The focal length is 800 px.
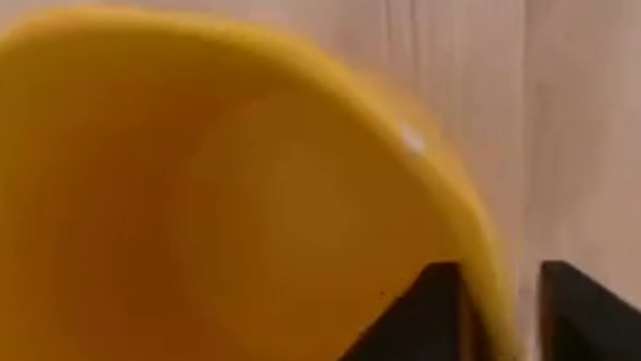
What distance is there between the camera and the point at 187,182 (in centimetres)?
15.8

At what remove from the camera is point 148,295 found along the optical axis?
15.7 centimetres

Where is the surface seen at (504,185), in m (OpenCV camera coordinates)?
(0.042, 0.001, 0.177)

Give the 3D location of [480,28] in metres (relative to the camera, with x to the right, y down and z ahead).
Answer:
(0.036, -0.034, 0.173)

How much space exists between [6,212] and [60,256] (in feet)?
0.058

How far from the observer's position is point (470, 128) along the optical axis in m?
0.177

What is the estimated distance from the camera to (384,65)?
178 millimetres

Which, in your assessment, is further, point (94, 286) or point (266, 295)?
point (266, 295)

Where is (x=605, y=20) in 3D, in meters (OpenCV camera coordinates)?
(0.063, -0.035, 0.167)

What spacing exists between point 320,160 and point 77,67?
6.1 centimetres

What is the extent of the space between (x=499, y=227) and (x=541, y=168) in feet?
0.054

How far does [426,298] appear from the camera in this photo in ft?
0.298

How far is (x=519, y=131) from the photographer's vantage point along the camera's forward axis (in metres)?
0.175

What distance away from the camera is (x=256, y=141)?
0.157 metres

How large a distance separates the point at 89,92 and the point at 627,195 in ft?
0.384

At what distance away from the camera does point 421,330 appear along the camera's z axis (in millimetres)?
82

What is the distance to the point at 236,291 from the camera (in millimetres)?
166

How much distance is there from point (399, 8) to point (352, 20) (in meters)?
0.011
